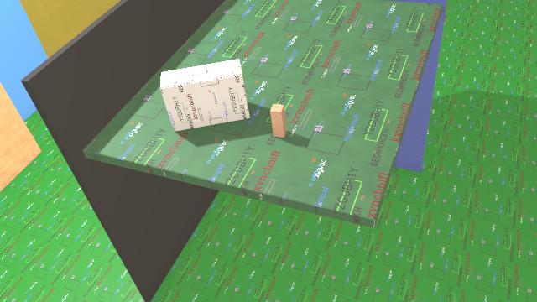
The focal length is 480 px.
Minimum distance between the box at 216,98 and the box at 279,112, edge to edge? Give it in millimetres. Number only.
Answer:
84
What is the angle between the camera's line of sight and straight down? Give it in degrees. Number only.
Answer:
47
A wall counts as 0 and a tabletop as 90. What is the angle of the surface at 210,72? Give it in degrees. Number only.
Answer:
90
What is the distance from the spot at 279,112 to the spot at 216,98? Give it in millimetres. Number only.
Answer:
170
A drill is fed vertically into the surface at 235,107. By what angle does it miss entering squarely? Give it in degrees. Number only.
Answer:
90
